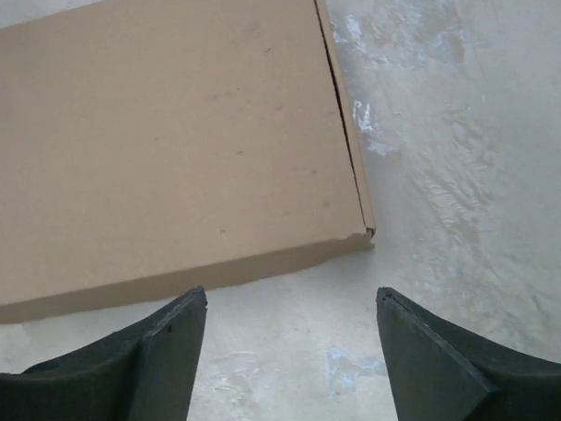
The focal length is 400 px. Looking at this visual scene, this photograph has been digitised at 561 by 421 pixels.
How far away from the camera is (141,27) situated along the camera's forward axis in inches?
9.95

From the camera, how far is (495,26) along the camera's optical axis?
10.99 inches

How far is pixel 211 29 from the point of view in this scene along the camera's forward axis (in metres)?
0.24

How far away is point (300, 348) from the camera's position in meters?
0.26

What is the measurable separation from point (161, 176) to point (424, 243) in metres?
0.17

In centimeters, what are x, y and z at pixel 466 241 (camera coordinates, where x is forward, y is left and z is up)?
(25.8, -12.3, -2.1)

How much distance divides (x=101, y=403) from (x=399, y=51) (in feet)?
0.95

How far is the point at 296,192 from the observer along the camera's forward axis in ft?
0.71

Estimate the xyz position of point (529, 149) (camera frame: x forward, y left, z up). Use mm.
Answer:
(261, -167, 41)

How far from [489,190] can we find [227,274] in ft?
0.59

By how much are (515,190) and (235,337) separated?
212 mm

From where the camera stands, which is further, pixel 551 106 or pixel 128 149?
pixel 551 106

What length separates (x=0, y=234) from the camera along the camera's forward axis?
0.24 metres

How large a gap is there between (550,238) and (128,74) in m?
0.29

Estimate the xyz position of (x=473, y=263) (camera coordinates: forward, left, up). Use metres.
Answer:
(0.254, -0.125, -0.035)

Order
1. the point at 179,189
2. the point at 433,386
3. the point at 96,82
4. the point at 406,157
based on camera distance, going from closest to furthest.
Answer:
the point at 433,386
the point at 179,189
the point at 96,82
the point at 406,157

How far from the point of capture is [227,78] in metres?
0.24

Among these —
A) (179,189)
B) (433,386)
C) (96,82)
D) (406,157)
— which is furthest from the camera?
(406,157)

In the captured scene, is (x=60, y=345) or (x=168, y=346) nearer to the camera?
(x=168, y=346)

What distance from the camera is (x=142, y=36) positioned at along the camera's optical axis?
0.825ft

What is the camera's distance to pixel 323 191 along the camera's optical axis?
0.707 feet

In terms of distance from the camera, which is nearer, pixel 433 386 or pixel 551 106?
pixel 433 386

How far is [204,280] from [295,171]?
0.09 m
